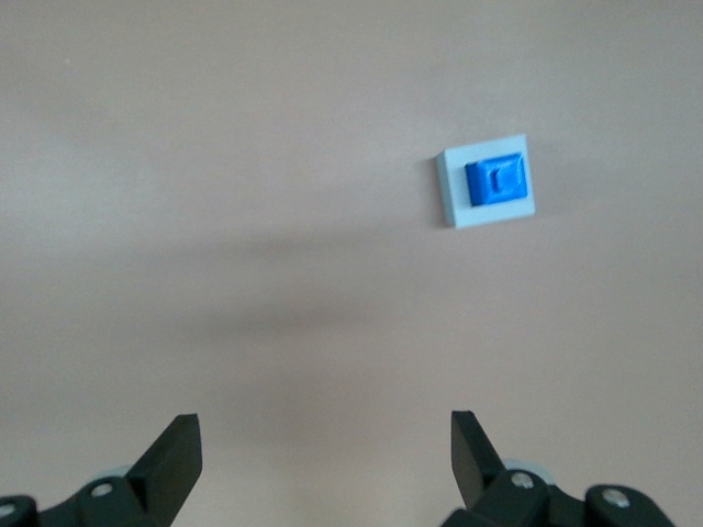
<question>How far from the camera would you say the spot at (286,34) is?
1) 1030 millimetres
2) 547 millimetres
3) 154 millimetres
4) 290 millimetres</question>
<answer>2)</answer>
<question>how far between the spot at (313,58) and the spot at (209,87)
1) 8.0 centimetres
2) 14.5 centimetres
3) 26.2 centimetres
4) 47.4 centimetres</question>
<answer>2)</answer>
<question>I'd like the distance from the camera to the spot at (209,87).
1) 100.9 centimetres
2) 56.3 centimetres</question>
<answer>2)</answer>
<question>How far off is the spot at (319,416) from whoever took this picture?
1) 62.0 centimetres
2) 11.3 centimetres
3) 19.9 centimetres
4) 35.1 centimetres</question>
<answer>1)</answer>
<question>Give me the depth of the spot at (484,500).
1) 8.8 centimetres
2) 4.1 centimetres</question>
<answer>1)</answer>
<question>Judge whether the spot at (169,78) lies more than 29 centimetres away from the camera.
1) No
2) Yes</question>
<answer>2)</answer>
